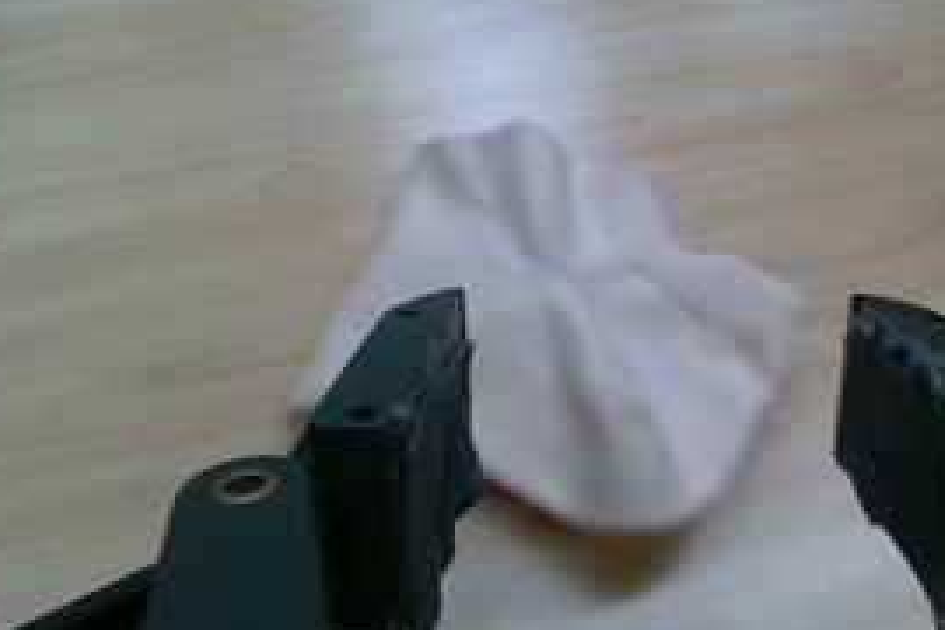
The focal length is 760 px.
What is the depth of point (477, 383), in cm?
14.7
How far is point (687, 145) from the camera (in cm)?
22.5
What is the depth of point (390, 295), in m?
0.163
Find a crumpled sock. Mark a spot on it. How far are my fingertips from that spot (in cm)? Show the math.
Where the fingertips would meet: at (645, 390), depth ≈ 11.4 cm
Crumpled sock: at (582, 341), depth ≈ 14.9 cm
Forward = object depth - fingertip depth = 14.9 - 11.4 = 3.5 cm
Right of the fingertips ≈ -0.9 cm
Down from the fingertips ≈ -0.7 cm
Straight-line distance = √(forward² + right² + down²) = √(3.5² + (-0.9)² + (-0.7)²) = 3.7 cm
